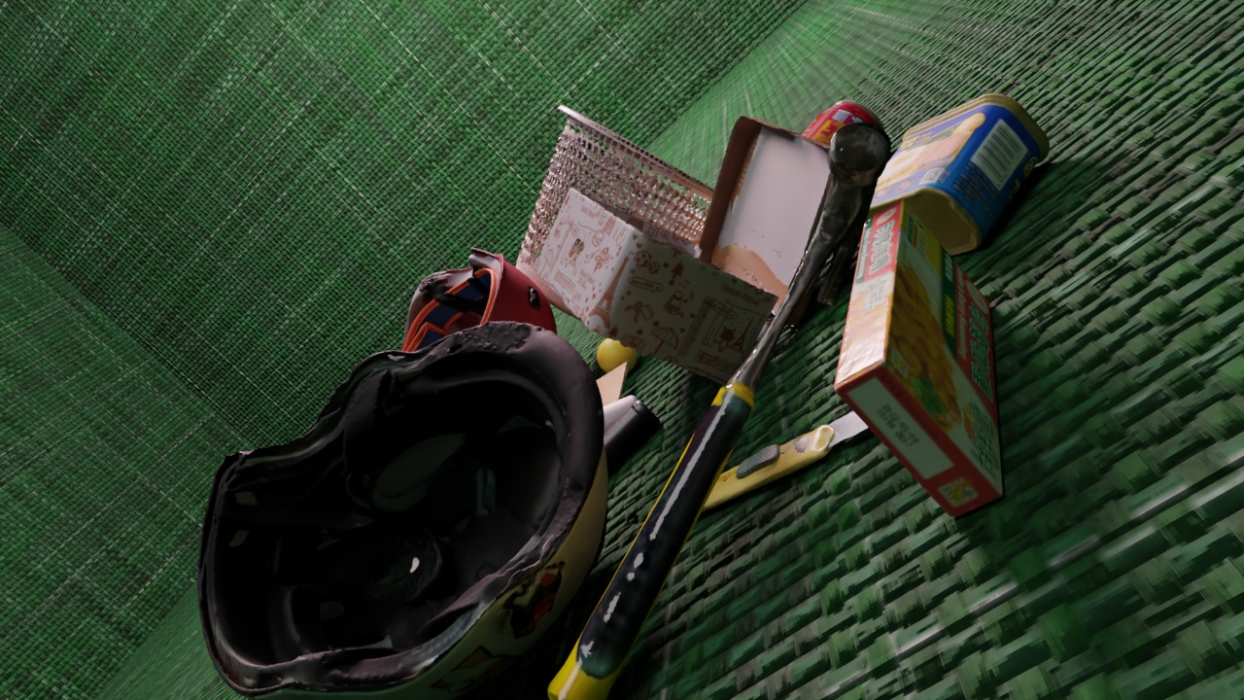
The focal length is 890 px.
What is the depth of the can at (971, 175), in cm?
56.6
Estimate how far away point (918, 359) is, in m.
0.392
